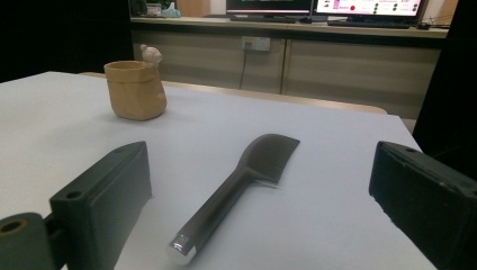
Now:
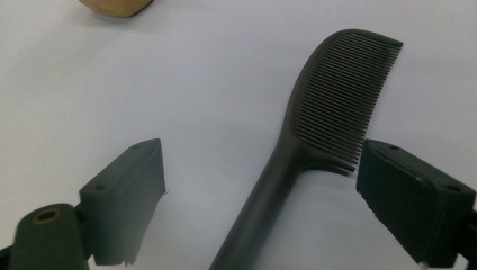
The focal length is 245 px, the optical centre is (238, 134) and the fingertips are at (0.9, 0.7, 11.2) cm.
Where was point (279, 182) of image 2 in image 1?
[234, 186]
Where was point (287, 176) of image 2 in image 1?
[239, 183]
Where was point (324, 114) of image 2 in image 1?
[261, 160]
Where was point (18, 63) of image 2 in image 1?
[51, 134]
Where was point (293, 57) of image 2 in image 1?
[244, 141]
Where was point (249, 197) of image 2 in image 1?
[214, 193]
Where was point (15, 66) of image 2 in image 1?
[47, 136]
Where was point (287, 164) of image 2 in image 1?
[240, 178]
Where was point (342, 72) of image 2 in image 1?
[271, 146]
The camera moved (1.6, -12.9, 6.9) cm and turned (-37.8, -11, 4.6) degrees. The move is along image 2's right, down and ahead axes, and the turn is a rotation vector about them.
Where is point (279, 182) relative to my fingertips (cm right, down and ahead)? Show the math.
In image 1: (234, 186)
Lens distortion: small
With the camera's turn undone = (234, 186) rotated by (37.8, 11, -4.6) degrees = (283, 13)
Shift in y = 13 - 182 = -169 px
Pixels from centre = 13 - 134 = -121 px
Depth = (focal length × move down - pixels from centre × move ahead) / shift = (245 × (-12.9) - (-121) × 6.9) / (-169) = (-3160.5 - (-834.9)) / (-169) = -2325.6 / (-169) = 13.8 cm
Right of the camera = (x - centre x) × depth / focal length = (279 - 238) × 13.8 / 245 = 2.3 cm
Down from the camera = (y - centre y) × depth / focal length = (182 - 134) × 13.8 / 245 = 2.7 cm
From the fingertips = (right, down, depth) - fingertips = (2.3, 2.7, 13.8) - (0.9, 0.7, 11.2) = (1.4, 2.0, 2.6) cm
Would closing now pinch that exact spot? no
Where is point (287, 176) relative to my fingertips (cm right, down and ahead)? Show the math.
In image 1: (239, 183)
Lens distortion: small
With the camera's turn undone = (239, 183) rotated by (37.8, 11, -4.6) degrees = (288, 8)
Shift in y = 8 - 176 = -168 px
Pixels from centre = 8 - 134 = -126 px
Depth = (focal length × move down - pixels from centre × move ahead) / shift = (245 × (-12.9) - (-126) × 6.9) / (-168) = (-3160.5 - (-869.4)) / (-168) = -2291.1 / (-168) = 13.6 cm
Right of the camera = (x - centre x) × depth / focal length = (287 - 238) × 13.6 / 245 = 2.7 cm
Down from the camera = (y - centre y) × depth / focal length = (176 - 134) × 13.6 / 245 = 2.3 cm
From the fingertips = (right, down, depth) - fingertips = (2.7, 2.3, 13.6) - (0.9, 0.7, 11.2) = (1.8, 1.6, 2.4) cm
Would closing now pinch that exact spot? no
